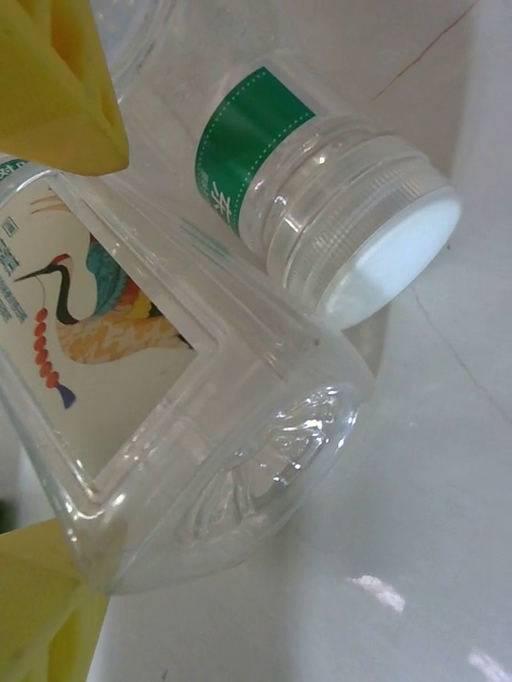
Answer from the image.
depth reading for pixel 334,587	10.0cm
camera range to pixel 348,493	10.2cm
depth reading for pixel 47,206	9.5cm
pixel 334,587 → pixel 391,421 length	4.2cm
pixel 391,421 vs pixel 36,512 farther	pixel 36,512
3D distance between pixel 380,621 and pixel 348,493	2.8cm
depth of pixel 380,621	9.3cm
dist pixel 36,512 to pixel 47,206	12.7cm
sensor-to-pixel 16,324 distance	8.7cm
